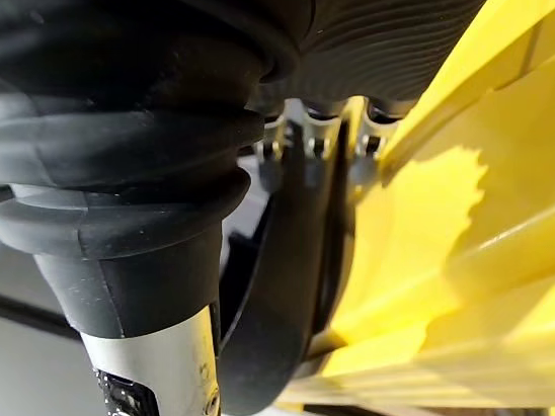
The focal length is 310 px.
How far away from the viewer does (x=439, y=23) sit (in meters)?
0.07

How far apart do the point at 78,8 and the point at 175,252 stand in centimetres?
4.6

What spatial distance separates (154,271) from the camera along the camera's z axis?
0.07 metres

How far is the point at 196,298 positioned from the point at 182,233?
0.079 ft

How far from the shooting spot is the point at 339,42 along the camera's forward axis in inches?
2.99

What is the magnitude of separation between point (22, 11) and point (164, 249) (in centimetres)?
4.5

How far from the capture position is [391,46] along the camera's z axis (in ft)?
0.26

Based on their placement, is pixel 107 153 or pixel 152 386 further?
pixel 152 386

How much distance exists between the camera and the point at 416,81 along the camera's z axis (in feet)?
0.31

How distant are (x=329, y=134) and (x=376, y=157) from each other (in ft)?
0.09

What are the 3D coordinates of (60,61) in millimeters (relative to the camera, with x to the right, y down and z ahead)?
(-32, -22, 46)

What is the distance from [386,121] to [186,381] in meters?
0.12

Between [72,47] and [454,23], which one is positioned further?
[454,23]

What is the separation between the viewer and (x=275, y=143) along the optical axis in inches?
6.00

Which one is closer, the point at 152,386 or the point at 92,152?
the point at 92,152

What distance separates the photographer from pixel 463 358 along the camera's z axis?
0.14m

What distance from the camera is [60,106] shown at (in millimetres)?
51

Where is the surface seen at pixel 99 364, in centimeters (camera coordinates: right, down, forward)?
(-4.6, 4.1, 7.8)

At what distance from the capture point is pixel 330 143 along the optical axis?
17.2cm

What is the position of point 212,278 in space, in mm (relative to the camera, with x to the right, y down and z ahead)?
(-18, 19, 82)

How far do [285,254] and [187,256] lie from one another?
0.15 m
